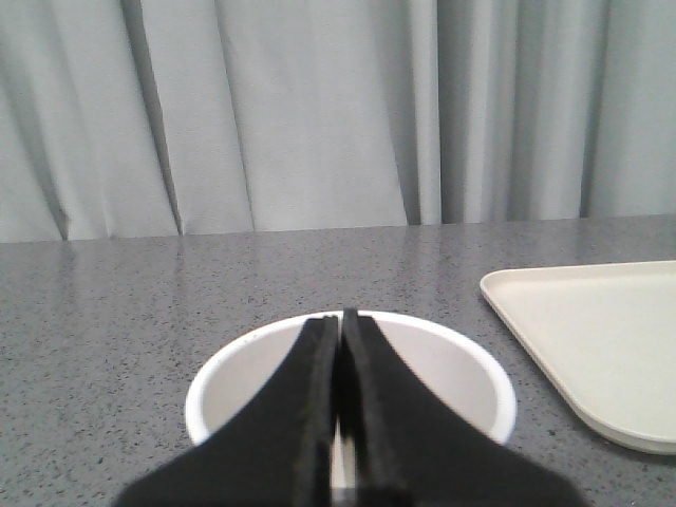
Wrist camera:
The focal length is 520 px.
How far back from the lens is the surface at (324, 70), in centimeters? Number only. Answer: 59.0
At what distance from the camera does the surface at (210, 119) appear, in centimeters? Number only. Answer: 58.9
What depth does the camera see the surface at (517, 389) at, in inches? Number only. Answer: 11.8
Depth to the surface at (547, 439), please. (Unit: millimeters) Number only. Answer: 257
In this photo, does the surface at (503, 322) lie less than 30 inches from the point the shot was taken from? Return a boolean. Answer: true
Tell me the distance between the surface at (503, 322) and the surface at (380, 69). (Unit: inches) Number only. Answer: 13.6
